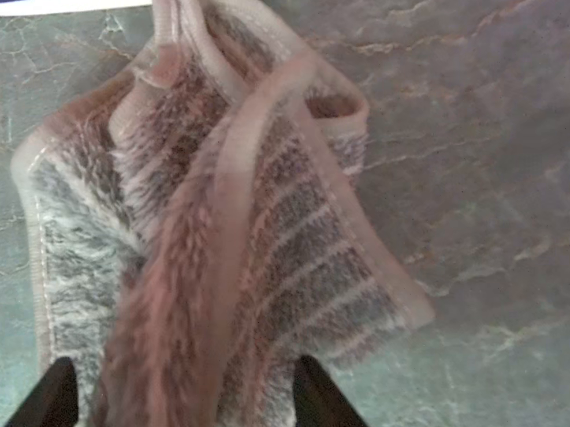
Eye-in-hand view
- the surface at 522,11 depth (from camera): 16.3 cm
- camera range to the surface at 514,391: 16.5 cm
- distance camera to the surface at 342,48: 15.2 cm
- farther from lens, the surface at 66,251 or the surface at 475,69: the surface at 475,69
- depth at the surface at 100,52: 13.6 cm
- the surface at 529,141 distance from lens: 16.4 cm
